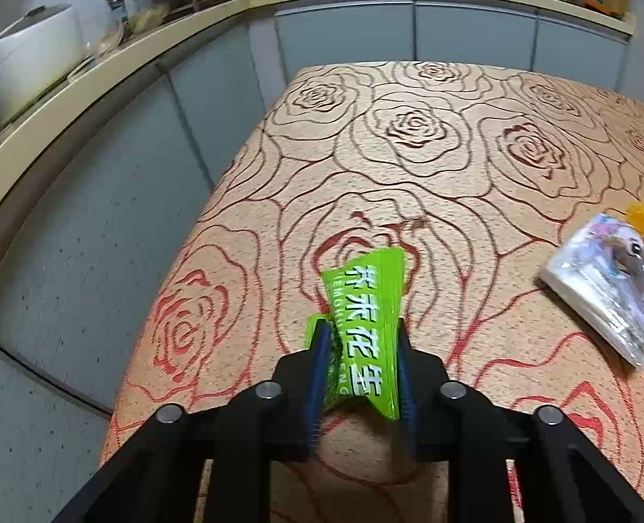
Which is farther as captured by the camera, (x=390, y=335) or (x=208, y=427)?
(x=390, y=335)

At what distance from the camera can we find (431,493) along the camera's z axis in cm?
9.0

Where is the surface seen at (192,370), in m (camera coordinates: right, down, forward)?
(-0.062, 0.051, 0.138)

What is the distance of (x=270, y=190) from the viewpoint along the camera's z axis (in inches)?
8.34

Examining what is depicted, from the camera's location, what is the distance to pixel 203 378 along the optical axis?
0.443 feet

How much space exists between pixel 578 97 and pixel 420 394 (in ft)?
1.362

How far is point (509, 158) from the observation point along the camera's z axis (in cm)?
19.9

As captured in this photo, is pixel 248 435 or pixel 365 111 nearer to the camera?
pixel 248 435

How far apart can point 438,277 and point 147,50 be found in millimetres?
450

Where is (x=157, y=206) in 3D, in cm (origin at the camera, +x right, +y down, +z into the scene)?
(-23.8, -7.6, 41.9)

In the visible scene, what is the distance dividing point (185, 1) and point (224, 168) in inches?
24.68

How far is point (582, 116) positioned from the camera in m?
0.233

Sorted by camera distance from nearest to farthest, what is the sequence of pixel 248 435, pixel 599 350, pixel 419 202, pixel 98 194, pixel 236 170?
pixel 248 435 < pixel 599 350 < pixel 419 202 < pixel 236 170 < pixel 98 194

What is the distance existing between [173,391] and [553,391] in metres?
0.168

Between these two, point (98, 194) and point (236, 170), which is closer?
point (236, 170)

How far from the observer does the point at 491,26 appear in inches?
24.28

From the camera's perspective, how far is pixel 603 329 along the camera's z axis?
0.100 m

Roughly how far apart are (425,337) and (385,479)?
0.062 meters

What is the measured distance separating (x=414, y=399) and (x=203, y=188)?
55.5cm

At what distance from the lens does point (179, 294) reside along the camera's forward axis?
0.169 m

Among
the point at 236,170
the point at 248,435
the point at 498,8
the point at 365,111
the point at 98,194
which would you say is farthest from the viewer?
the point at 498,8

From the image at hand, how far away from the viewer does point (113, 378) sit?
0.301 meters

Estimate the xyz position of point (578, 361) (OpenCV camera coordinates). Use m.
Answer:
(0.113, 0.047, 0.106)
